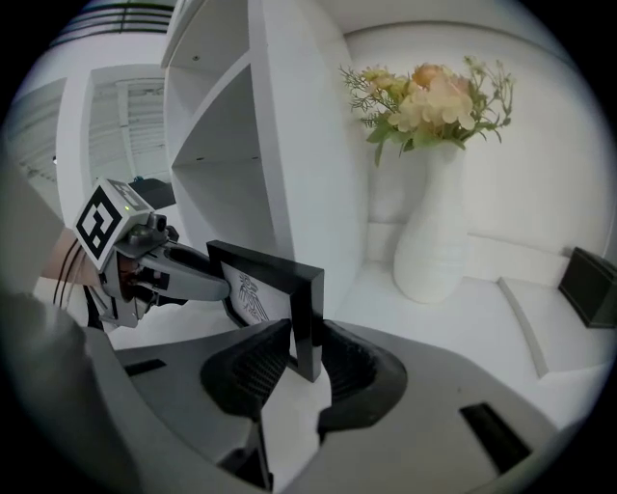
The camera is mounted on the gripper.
Input: I'm checking: the spot at (344, 248) further than 3 inches from the camera? Return a boolean.
Output: true
Input: The white vase at (435, 232) — depth, in inches?
Output: Estimated at 5.3 inches.
Input: how far away is the spot at (277, 202) from the camera in this shot
In inches, please.
Output: The spot at (277, 202) sits about 3.2 inches away.
Input: i need the depth for the spot at (386, 199)
In inches, please.
Output: Somewhere near 9.3 inches.
Input: Need the closer of the spot at (207, 304) and the spot at (316, 289) to the camera.
Output: The spot at (316, 289).
